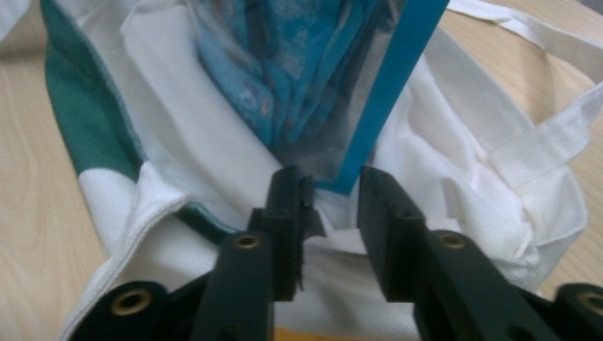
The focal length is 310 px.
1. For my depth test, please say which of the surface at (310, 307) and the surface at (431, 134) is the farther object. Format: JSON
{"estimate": "surface at (431, 134)"}
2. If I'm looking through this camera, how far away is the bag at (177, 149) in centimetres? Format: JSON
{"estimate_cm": 19.0}
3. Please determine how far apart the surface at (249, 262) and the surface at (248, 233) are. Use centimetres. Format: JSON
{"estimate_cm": 1.0}
